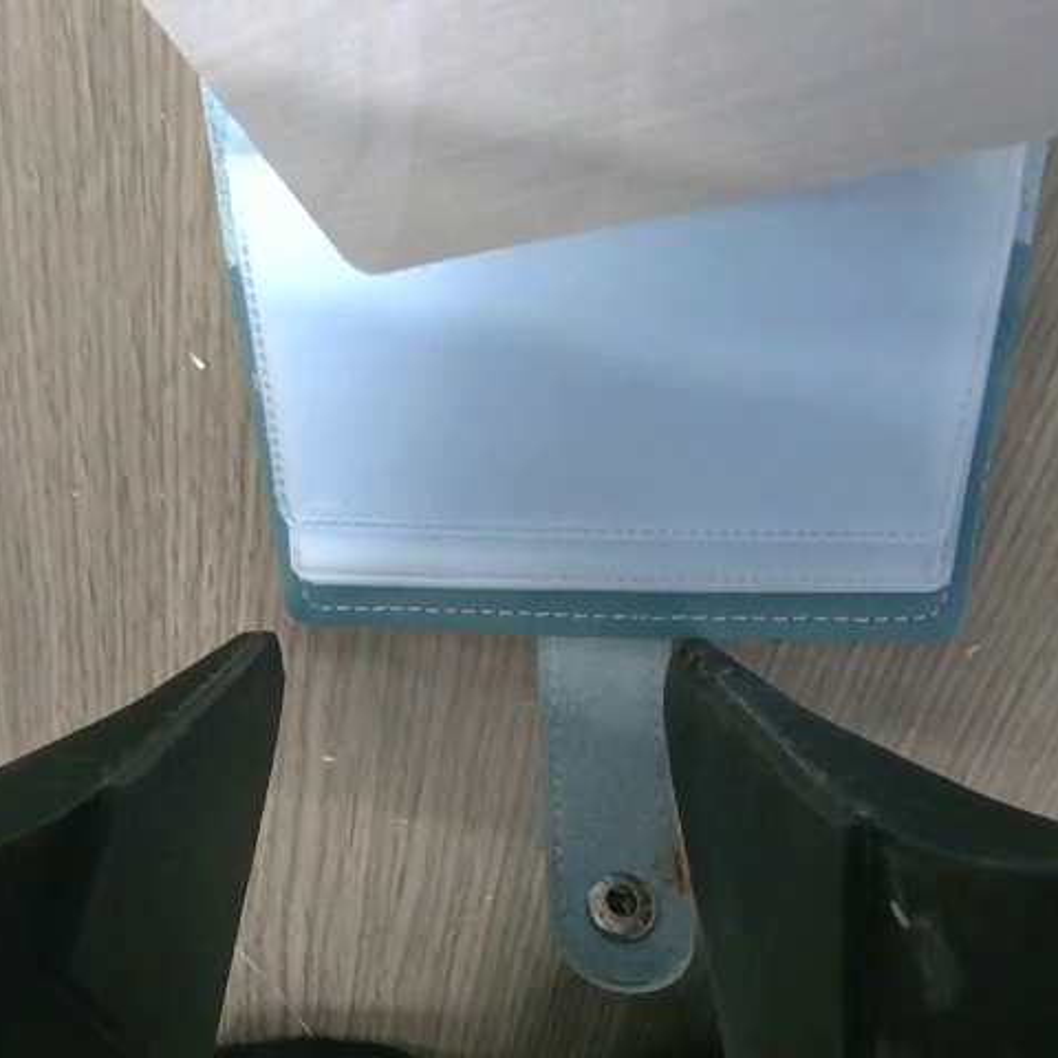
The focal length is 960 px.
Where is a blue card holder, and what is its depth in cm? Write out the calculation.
Pixel: (622, 430)
Edges: (248, 357), (996, 405)
Size in the image = sqrt((996 - 248)^2 + (405 - 357)^2) = 750 px
Actual size ≈ 9.7 cm
Depth = focal length * actual size / size in the image = 960 * 9.7 / 750 = 12.4 cm
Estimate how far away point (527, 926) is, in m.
0.190
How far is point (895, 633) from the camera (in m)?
0.134
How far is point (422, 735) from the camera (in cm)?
17.1
